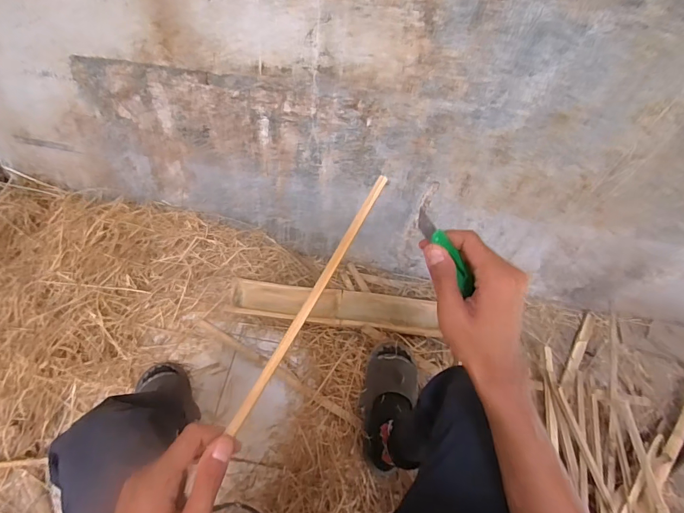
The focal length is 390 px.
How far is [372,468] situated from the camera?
0.907 meters

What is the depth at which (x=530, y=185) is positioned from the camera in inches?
36.32

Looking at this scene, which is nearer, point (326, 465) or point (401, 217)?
point (326, 465)

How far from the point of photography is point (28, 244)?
106.4 cm

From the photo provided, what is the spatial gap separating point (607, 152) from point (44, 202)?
1.418 metres

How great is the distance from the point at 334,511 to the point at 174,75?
975 mm

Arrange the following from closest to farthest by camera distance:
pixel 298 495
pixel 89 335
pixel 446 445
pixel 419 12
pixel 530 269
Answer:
1. pixel 446 445
2. pixel 419 12
3. pixel 298 495
4. pixel 89 335
5. pixel 530 269

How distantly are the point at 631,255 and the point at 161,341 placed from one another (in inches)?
48.88

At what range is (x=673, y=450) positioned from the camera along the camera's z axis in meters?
0.978

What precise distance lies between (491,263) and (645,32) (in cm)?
60.5

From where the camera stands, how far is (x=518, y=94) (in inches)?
29.98

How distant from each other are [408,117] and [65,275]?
95.2cm

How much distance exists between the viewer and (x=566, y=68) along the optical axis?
71.7 centimetres

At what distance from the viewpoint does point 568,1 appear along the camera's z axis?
2.093 feet

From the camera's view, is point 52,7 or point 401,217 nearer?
point 52,7

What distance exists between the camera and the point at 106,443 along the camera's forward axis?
40.8 centimetres

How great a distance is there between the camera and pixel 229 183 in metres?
1.030

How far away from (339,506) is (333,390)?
241 millimetres

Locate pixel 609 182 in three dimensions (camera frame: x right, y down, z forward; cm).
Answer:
(57.8, -16.2, 88.6)

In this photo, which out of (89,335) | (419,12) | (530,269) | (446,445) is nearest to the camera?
(446,445)

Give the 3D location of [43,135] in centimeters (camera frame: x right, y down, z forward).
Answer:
(-78.5, -31.8, 97.0)

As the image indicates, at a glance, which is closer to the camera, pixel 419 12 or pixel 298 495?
pixel 419 12

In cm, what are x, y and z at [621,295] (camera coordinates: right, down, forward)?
(78.2, 10.8, 115.2)
